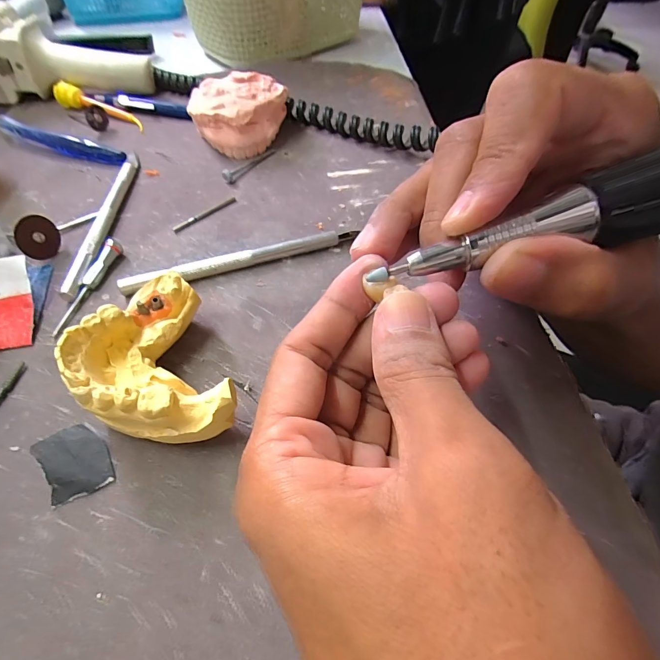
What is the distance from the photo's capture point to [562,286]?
0.11 metres

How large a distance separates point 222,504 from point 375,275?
0.314 feet

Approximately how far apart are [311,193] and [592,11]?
238.3 cm

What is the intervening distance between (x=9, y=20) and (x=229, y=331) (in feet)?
1.14

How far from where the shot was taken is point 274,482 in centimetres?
8.3

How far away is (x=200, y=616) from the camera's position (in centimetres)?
10.7

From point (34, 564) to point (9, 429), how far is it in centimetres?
5.6

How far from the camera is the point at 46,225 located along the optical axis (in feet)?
0.64

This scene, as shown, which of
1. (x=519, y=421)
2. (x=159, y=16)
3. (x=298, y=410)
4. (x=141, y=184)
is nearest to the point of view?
(x=298, y=410)

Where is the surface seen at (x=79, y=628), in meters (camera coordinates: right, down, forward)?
(-0.078, 0.093, 0.104)

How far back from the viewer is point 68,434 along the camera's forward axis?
135 millimetres

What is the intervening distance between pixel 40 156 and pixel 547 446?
0.35m

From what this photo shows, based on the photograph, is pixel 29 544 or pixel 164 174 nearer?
pixel 29 544

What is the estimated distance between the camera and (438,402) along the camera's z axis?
0.08 metres

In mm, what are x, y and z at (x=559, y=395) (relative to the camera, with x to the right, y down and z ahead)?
(92, 28, 160)

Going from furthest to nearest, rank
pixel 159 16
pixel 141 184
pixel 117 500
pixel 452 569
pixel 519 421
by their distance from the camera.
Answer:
pixel 159 16, pixel 141 184, pixel 519 421, pixel 117 500, pixel 452 569

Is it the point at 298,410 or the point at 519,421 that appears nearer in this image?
the point at 298,410

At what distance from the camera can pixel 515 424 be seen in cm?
15.2

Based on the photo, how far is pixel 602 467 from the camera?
0.14 m

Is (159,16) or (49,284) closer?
(49,284)

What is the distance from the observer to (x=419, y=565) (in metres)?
0.06

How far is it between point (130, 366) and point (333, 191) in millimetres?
166

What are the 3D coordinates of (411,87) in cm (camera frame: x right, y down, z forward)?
(6.5, -20.1, 33.2)
